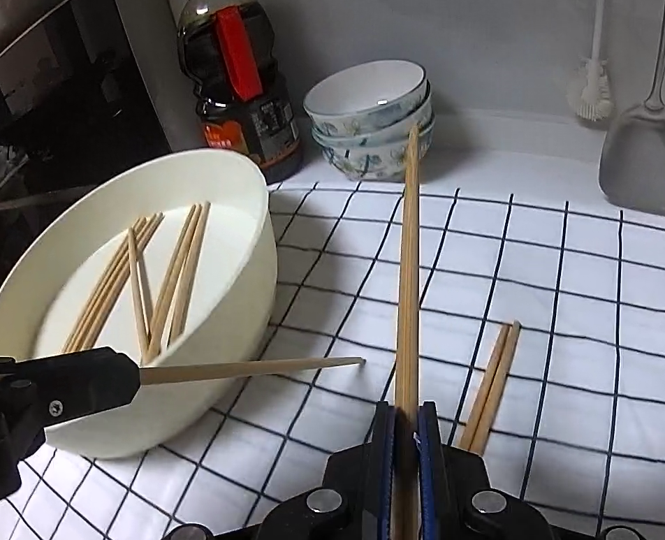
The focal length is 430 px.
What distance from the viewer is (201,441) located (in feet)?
0.845

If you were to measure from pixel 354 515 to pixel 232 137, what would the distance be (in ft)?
1.334

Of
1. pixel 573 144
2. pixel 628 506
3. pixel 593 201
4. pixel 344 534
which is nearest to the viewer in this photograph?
pixel 344 534

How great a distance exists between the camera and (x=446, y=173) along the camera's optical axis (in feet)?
1.362

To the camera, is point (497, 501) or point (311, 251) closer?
point (497, 501)

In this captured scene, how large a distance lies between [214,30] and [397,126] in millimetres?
201

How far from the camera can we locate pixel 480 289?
295 mm

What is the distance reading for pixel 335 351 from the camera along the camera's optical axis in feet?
0.939

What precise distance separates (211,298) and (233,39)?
238 mm

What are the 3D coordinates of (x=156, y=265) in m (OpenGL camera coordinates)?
(-0.161, 0.008, -0.371)

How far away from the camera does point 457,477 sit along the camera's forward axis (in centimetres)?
8.3

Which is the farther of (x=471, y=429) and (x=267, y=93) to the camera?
(x=267, y=93)

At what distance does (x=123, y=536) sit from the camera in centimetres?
21.6

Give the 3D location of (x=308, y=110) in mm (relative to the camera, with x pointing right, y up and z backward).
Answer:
(-25, 146, -374)

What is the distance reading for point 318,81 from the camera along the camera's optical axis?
0.465 m

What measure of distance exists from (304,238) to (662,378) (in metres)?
0.301

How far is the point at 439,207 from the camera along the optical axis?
13.92 inches

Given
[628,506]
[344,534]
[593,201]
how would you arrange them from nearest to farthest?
1. [344,534]
2. [628,506]
3. [593,201]

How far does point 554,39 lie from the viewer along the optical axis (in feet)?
1.082

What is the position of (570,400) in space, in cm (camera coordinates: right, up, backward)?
(14.0, -7.6, -21.9)

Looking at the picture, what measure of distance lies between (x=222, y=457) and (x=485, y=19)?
0.429 m

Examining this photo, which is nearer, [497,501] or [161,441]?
[497,501]

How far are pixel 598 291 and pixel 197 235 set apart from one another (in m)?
0.332
